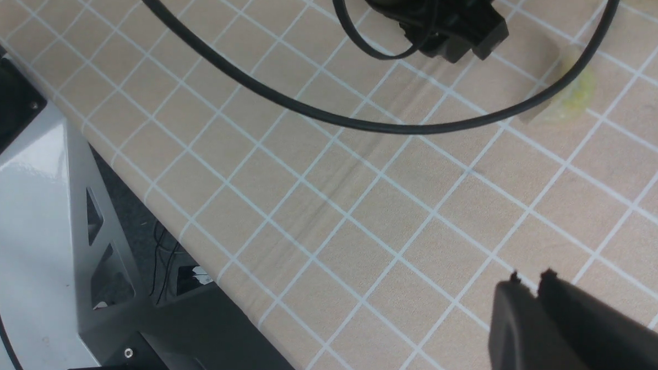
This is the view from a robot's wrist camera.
Judge whether the spot at pixel (261, 265) lies more than 90 centimetres away from the camera.
A: Yes
B: No

B

depth from camera for the spot at pixel (241, 212)
A: 59 centimetres
B: 87 centimetres
C: 40 centimetres
D: 27 centimetres

C

Is distance camera to the spot at pixel (41, 368) smaller than 95 centimetres?
A: Yes
B: No

A

I need the depth offset of the spot at pixel (306, 202) relative to the spot at pixel (650, 234), please.
A: 12 centimetres
B: 7 centimetres

B

I need to know if the spot at pixel (166, 219) is closer than 20 centimetres to the camera.
A: No
B: Yes

A

How far away from the viewer does the spot at pixel (592, 277) sit?
A: 19 centimetres
B: 32 centimetres

B

